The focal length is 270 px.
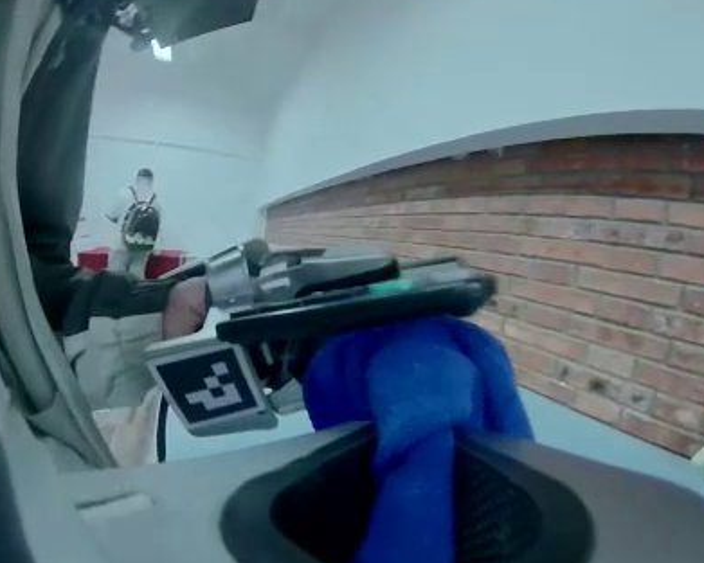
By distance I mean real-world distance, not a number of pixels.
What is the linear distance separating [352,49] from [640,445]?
7.227 ft

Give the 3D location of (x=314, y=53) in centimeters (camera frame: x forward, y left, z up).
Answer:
(212.1, 43.3, 205.5)

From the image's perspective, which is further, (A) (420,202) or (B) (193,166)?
(B) (193,166)

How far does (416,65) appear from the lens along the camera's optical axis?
890mm

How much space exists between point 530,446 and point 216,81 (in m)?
4.456

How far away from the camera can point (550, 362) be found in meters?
0.562

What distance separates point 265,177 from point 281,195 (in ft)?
3.197

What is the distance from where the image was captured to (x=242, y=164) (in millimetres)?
3457

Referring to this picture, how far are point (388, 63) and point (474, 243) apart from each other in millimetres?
955

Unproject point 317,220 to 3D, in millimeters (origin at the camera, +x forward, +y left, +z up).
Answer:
(2012, 256, 446)

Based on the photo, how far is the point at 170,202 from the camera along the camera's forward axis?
320.6 centimetres

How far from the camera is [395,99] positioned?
1000mm

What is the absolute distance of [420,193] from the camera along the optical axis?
104.6cm

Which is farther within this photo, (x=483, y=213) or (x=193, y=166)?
(x=193, y=166)

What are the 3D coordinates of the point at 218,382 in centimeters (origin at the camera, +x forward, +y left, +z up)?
(14.2, 7.4, -5.3)

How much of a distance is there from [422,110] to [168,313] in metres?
0.990

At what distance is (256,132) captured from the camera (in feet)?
11.271

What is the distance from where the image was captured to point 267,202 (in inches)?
117.78

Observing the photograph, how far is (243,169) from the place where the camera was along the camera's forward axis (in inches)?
136.85

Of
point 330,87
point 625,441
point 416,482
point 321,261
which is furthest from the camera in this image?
point 330,87

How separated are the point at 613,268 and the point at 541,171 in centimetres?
33.1

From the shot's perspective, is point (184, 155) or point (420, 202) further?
point (184, 155)

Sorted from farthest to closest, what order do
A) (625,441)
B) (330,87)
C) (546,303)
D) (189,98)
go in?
(189,98) → (330,87) → (546,303) → (625,441)
